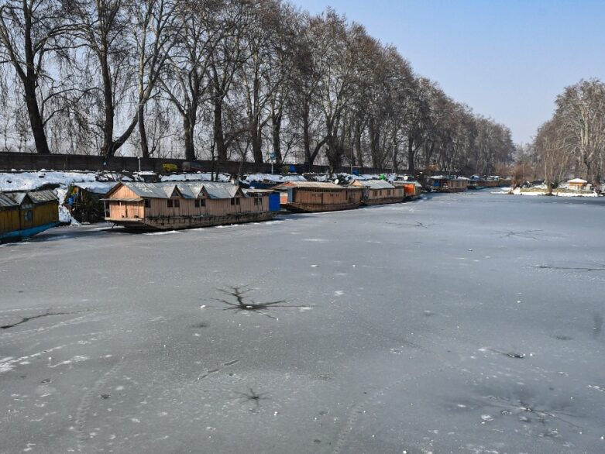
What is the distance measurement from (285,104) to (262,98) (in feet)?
10.4

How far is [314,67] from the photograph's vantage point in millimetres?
54172

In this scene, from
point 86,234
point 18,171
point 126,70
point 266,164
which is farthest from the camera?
point 266,164

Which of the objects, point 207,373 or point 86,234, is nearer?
point 207,373

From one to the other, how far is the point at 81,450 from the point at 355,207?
47.9 m

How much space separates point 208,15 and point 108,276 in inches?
1292

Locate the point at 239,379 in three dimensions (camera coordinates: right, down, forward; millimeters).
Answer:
(-932, 2241, 6825)

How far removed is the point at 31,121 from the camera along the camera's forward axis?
33810mm

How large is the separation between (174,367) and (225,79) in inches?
1607

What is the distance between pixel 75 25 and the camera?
1265 inches

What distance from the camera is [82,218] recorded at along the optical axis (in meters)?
28.8

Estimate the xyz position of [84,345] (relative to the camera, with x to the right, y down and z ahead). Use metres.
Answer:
(-3.80, 2.07, 7.86)

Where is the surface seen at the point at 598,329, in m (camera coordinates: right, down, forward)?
(5.87, 2.04, 9.84)

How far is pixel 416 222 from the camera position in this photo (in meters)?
33.6

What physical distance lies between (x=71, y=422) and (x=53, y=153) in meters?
33.4

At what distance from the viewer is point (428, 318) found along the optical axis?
10203mm

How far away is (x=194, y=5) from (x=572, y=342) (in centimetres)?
3779

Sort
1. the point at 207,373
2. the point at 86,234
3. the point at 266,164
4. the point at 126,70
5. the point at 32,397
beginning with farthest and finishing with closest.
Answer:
the point at 266,164
the point at 126,70
the point at 86,234
the point at 207,373
the point at 32,397

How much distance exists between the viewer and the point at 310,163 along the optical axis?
62701 mm

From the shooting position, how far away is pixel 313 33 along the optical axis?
2109 inches

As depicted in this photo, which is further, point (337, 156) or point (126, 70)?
point (337, 156)

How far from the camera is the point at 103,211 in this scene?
29670 mm

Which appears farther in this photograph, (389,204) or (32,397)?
(389,204)
